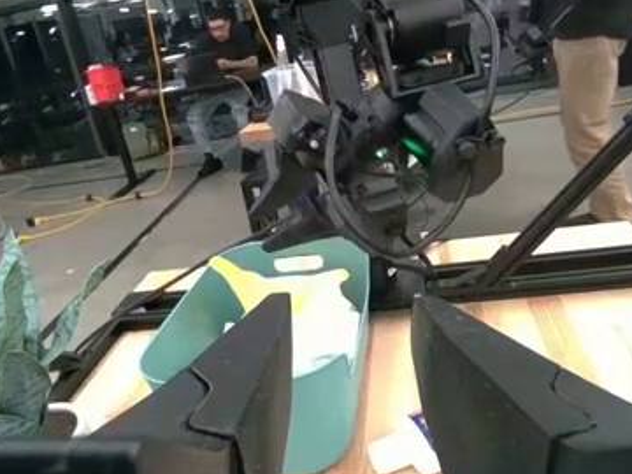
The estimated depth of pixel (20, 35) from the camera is 477 centimetres.
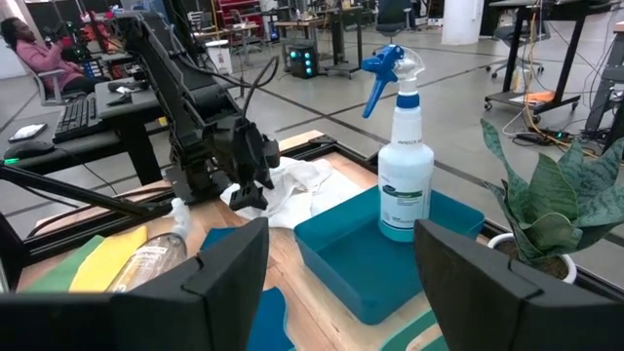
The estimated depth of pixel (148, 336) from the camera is 4 centimetres.
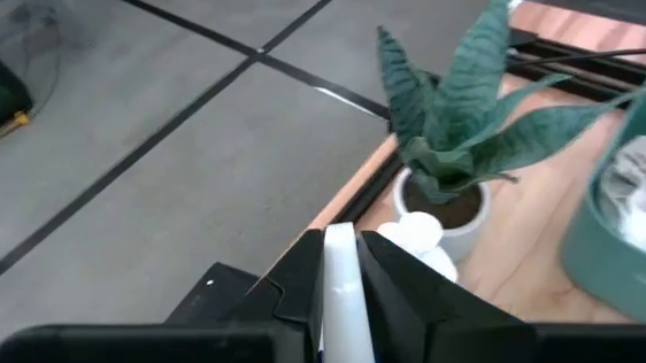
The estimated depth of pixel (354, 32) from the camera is 221 centimetres.
